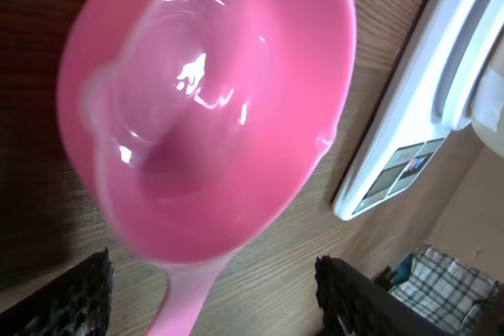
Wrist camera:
The distance from the camera to the small pink scoop @ (206,65) is 0.09 m.
In the plane perpendicular to the gripper's axis, the tool must move to align with the small pink scoop @ (206,65) by 0.00 m to the left and 0.05 m up.
